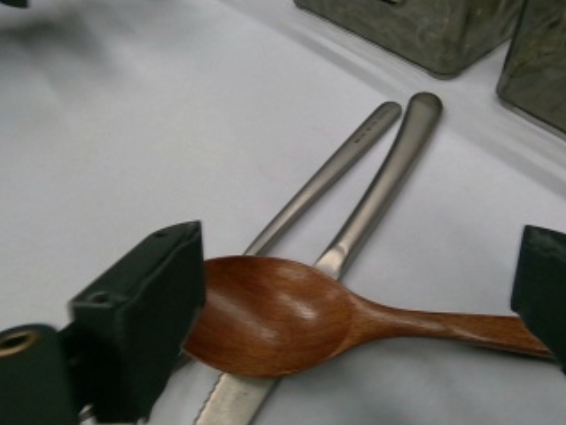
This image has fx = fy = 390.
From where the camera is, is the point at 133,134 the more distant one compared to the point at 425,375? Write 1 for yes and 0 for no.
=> 1
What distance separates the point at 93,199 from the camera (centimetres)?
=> That's 20.7 centimeters.
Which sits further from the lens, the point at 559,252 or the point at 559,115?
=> The point at 559,115, by depth.
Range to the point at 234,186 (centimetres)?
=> The depth is 19.2 centimeters.
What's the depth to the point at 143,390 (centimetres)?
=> It's 6.6 centimeters away.
